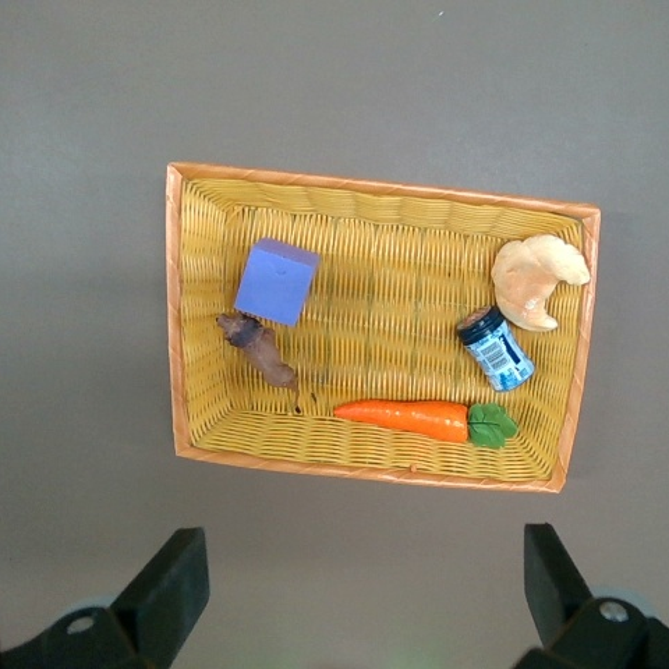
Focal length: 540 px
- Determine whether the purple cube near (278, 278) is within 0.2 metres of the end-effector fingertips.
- no
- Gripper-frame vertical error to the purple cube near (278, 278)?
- up: 0.075 metres
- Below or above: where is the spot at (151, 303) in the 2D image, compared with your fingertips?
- above
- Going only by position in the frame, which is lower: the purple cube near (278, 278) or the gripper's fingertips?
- the gripper's fingertips
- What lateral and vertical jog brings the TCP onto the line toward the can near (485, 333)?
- right: 0.094 metres, up: 0.021 metres
